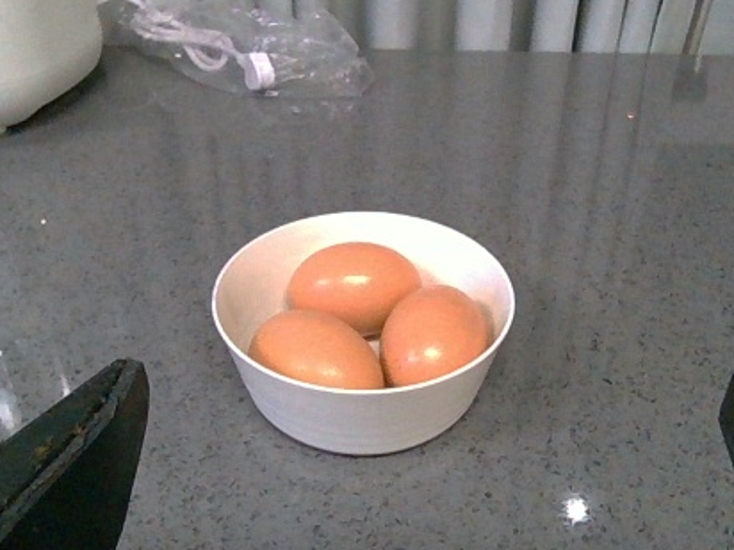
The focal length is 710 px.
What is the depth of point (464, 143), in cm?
52.4
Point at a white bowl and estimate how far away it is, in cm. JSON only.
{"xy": [332, 419], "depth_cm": 24.6}
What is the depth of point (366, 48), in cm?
72.3
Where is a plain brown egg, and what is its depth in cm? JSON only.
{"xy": [312, 347], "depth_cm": 25.8}
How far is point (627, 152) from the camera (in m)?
0.510
